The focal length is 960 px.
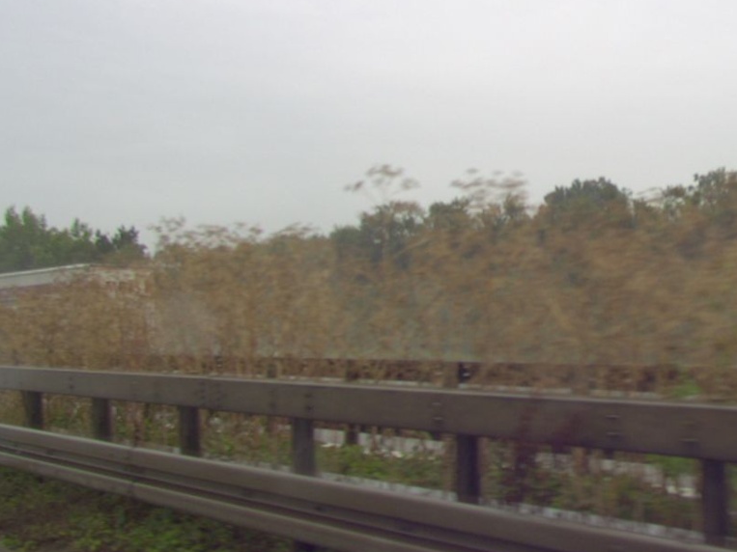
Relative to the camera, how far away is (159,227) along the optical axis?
8.51 m

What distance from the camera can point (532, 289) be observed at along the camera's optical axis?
4.58 m

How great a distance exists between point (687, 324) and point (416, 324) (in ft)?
5.61

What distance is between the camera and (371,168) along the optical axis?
5713mm

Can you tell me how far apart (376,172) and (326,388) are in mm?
1485

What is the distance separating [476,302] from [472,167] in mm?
674

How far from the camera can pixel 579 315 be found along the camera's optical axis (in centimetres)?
471

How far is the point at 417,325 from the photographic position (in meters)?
5.35

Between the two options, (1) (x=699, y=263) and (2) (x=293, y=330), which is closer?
(1) (x=699, y=263)

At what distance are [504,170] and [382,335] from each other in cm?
109

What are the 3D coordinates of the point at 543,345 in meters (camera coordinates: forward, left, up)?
(4.93, -0.91, -0.35)

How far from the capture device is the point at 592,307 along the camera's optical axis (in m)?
4.74

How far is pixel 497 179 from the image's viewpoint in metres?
4.86

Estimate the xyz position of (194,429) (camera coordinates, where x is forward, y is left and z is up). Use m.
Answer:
(9.00, 1.47, -1.33)

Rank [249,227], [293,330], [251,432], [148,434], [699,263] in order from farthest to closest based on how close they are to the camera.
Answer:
[148,434] → [251,432] → [293,330] → [249,227] → [699,263]

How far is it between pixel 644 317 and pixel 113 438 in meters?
6.32

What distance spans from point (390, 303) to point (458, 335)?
0.46 meters

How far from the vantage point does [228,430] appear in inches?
371

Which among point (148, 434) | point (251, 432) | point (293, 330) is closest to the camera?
point (293, 330)

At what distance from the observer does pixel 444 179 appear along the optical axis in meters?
4.94

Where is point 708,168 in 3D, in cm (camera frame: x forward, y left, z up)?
(499, -183, 57)

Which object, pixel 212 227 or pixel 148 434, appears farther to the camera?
pixel 148 434
